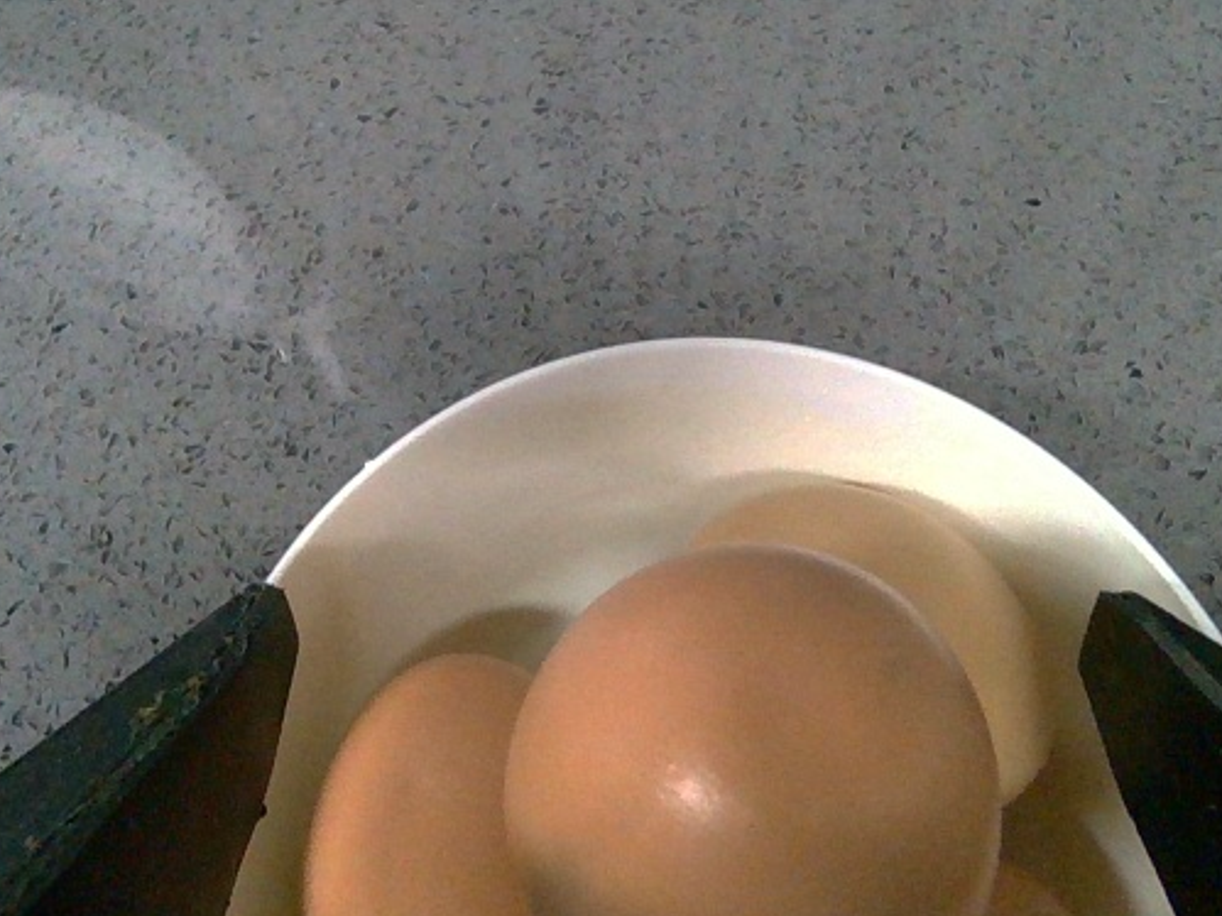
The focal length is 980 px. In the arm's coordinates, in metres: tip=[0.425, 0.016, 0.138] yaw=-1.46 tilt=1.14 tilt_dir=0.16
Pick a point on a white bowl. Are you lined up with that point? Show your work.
White bowl: pixel (579, 471)
Spot straight below the gripper: (666, 618)
Error right in the image ≈ -0.012 m
Error up in the image ≈ 0.030 m
Image right, in the arm's axes = (cos(yaw), sin(yaw)) = (cos(-1.46), sin(-1.46)) = (0.111, -0.994)
Image up, in the arm's axes = (-sin(yaw), cos(yaw)) = (0.994, 0.111)
Move = error right * image right + error up * image up = -0.012 * (0.111, -0.994) + 0.030 * (0.994, 0.111) = (0.028, 0.015) m
New position = tip + move = (0.425, 0.016) + (0.028, 0.015) = (0.453, 0.031) m
Length of the move = sqrt(0.028^2 + 0.015^2) = 0.032 m
Lined up (within 0.02 m)? 0.032 >= 0.02, so no
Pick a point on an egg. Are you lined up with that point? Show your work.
Egg: pixel (753, 760)
Spot straight below the gripper: (666, 618)
Error right in the image ≈ 0.006 m
Error up in the image ≈ -0.020 m
Image right, in the arm's axes = (cos(yaw), sin(yaw)) = (cos(-1.46), sin(-1.46)) = (0.111, -0.994)
Image up, in the arm's axes = (-sin(yaw), cos(yaw)) = (0.994, 0.111)
Move = error right * image right + error up * image up = 0.006 * (0.111, -0.994) + (-0.020) * (0.994, 0.111) = (-0.019, -0.008) m
New position = tip + move = (0.425, 0.016) + (-0.019, -0.008) = (0.406, 0.008) m
Length of the move = sqrt((-0.019)^2 + (-0.008)^2) = 0.021 m
Lined up (within 0.02 m)? 0.021 >= 0.02, so no
